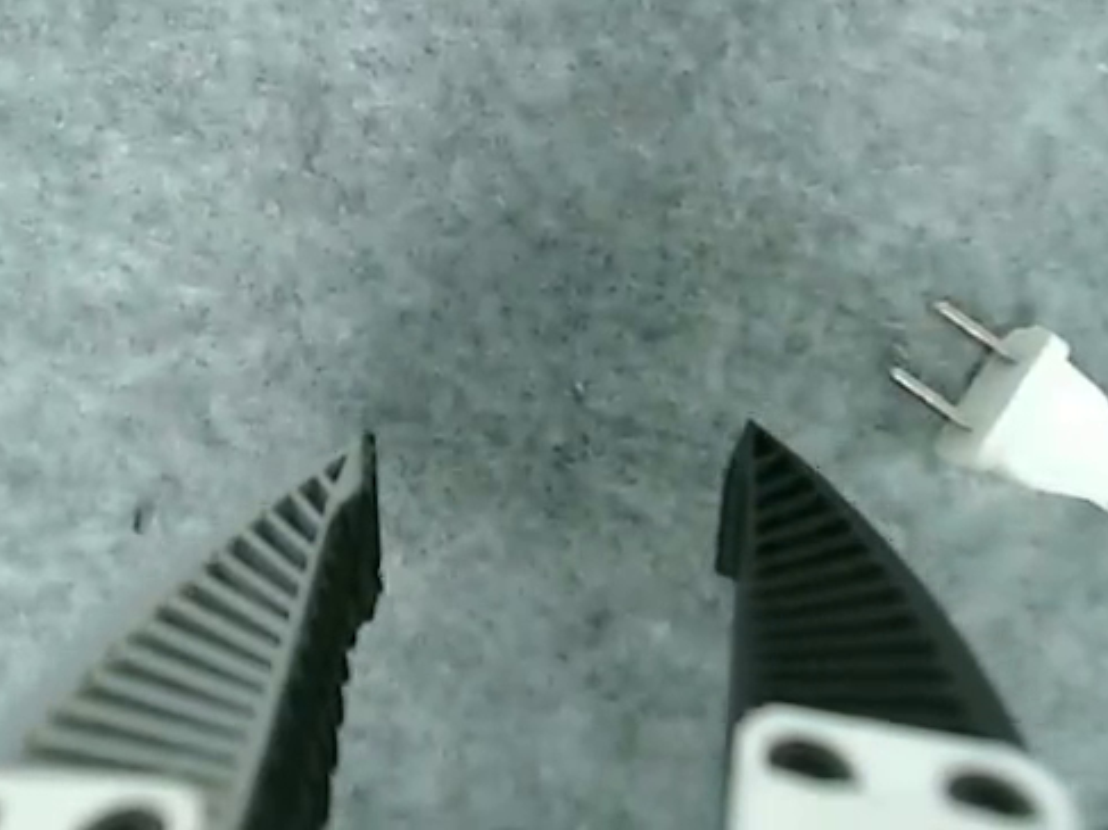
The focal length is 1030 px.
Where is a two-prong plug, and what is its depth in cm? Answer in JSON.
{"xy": [1036, 419], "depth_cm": 15.7}
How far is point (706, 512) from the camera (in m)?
0.162
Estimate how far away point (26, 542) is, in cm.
15.1
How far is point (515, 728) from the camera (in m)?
0.157
